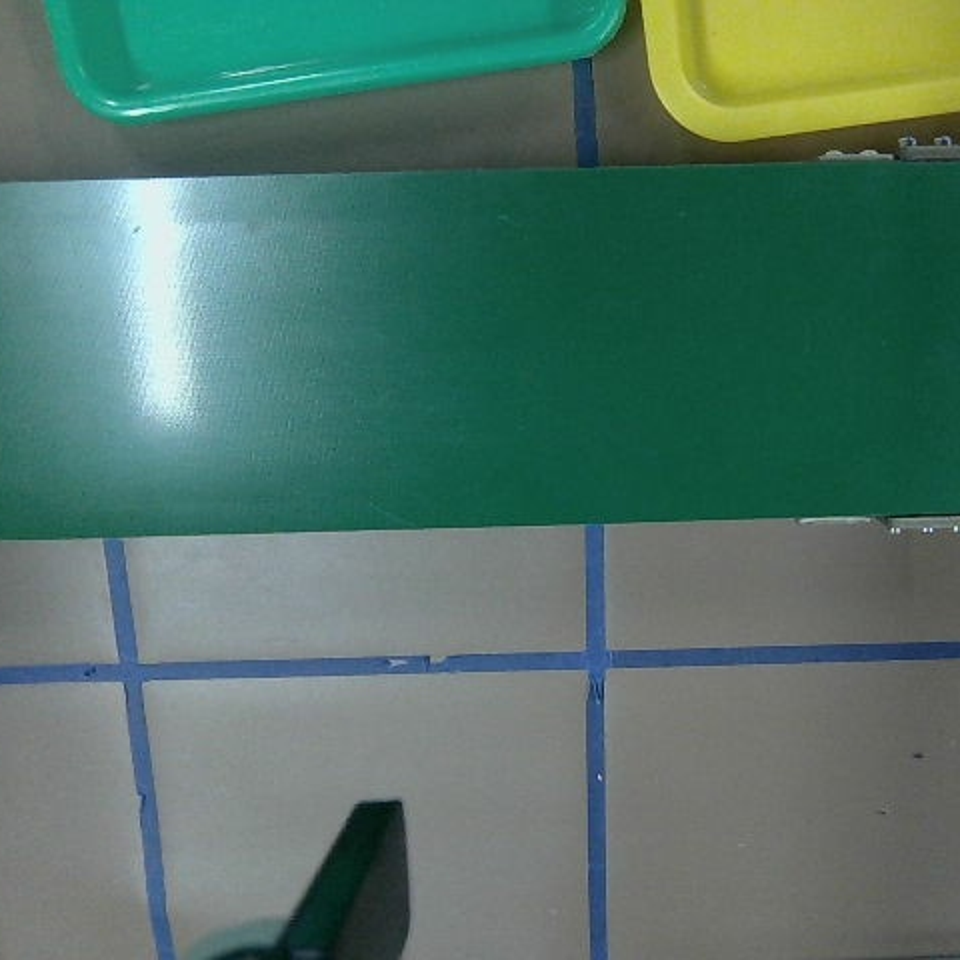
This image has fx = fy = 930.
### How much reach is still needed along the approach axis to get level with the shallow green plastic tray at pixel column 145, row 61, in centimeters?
29.1 cm

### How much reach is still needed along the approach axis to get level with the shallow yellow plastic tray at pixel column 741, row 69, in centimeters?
30.0 cm

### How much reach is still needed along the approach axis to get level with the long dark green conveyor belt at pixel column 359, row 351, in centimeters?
24.1 cm

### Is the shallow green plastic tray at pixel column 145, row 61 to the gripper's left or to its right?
left

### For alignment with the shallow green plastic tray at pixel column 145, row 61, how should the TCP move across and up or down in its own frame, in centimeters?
left by 22.8 cm; up by 22.0 cm

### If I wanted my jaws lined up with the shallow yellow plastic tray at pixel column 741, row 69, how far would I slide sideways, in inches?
right by 1.8 in

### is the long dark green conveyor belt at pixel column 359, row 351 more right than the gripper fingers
no

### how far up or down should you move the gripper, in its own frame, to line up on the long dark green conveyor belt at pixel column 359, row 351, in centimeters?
up by 8.6 cm

